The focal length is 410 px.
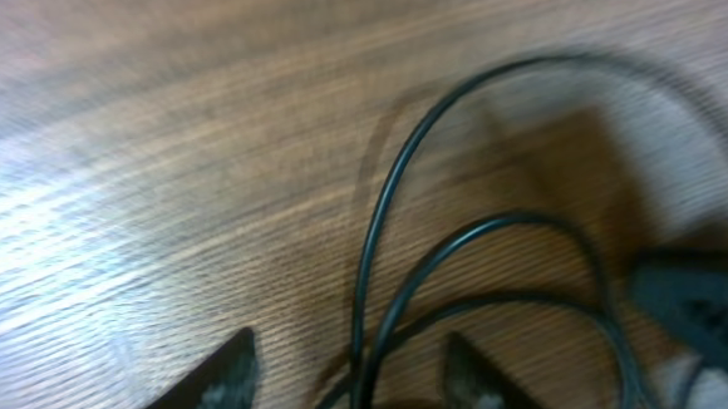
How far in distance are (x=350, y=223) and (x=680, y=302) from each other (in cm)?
9.8

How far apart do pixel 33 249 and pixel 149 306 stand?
0.035 m

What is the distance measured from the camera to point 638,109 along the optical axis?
0.141m

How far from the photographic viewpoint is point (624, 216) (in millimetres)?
140

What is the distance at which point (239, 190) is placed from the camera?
0.118 metres

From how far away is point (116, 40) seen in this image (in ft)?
0.367

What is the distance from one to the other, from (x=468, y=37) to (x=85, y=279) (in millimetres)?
135

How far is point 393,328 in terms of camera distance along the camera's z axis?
12.5 centimetres

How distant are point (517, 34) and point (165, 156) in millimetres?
116

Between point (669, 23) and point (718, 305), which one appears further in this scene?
point (669, 23)

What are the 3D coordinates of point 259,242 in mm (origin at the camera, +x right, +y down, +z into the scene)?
(-31, 11, 119)

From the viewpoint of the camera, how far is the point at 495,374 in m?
0.071

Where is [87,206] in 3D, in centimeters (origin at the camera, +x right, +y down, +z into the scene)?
(-7.7, 0.1, 11.1)

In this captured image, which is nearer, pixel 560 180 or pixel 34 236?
pixel 34 236

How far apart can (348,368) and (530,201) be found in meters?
0.079

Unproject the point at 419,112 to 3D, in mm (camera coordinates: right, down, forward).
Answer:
(17, -29, 127)

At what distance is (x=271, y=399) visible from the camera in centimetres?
12.0

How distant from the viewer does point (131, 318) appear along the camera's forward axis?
11.3 centimetres

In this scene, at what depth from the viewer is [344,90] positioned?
12.3 centimetres

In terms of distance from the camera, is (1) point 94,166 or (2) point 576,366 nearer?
(1) point 94,166

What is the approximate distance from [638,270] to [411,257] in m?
0.074
